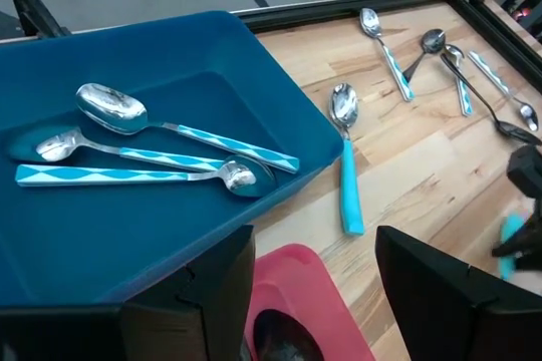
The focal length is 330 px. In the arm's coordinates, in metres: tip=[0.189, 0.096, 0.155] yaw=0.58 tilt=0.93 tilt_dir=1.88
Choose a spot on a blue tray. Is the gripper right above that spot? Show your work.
Blue tray: at (65, 246)
Where the gripper would land: (226, 315)
Gap right in the image ≈ -0.121 m
Gap up in the image ≈ 0.041 m
Image right, in the arm's axes = (cos(yaw), sin(yaw)) = (cos(0.58), sin(0.58)) = (0.836, 0.548)
Image up, in the arm's axes = (-sin(yaw), cos(yaw)) = (-0.548, 0.836)
Move = gap right · image right + gap up · image up = -0.121 · (0.836, 0.548) + 0.041 · (-0.548, 0.836) = (-0.124, -0.032) m
Target = tip + move = (0.189, 0.096) + (-0.124, -0.032) = (0.065, 0.064) m
Distance to move = √((-0.124)² + (-0.032)²) = 0.128 m
Lined up (within 0.02 m)? 0.128 ≥ 0.02, so no
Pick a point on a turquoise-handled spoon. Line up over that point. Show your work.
Turquoise-handled spoon: at (118, 111)
Where the gripper would land: (226, 315)
Gap right in the image ≈ -0.110 m
Gap up in the image ≈ 0.151 m
Image right, in the arm's axes = (cos(yaw), sin(yaw)) = (cos(0.58), sin(0.58)) = (0.836, 0.548)
Image up, in the arm's axes = (-sin(yaw), cos(yaw)) = (-0.548, 0.836)
Move = gap right · image right + gap up · image up = -0.110 · (0.836, 0.548) + 0.151 · (-0.548, 0.836) = (-0.175, 0.066) m
Target = tip + move = (0.189, 0.096) + (-0.175, 0.066) = (0.014, 0.162) m
Distance to move = √((-0.175)² + 0.066²) = 0.187 m
Lined up to begin with (within 0.02 m)? 0.187 ≥ 0.02, so no
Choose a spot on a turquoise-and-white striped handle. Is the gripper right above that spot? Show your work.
Turquoise-and-white striped handle: at (284, 161)
Where the gripper would land: (226, 315)
Gap right in the image ≈ 0.041 m
Gap up in the image ≈ 0.141 m
Image right, in the arm's axes = (cos(yaw), sin(yaw)) = (cos(0.58), sin(0.58)) = (0.836, 0.548)
Image up, in the arm's axes = (-sin(yaw), cos(yaw)) = (-0.548, 0.836)
Move = gap right · image right + gap up · image up = 0.041 · (0.836, 0.548) + 0.141 · (-0.548, 0.836) = (-0.043, 0.140) m
Target = tip + move = (0.189, 0.096) + (-0.043, 0.140) = (0.146, 0.236) m
Distance to move = √((-0.043)² + 0.140²) = 0.146 m
Lined up (within 0.02 m)? 0.146 ≥ 0.02, so no
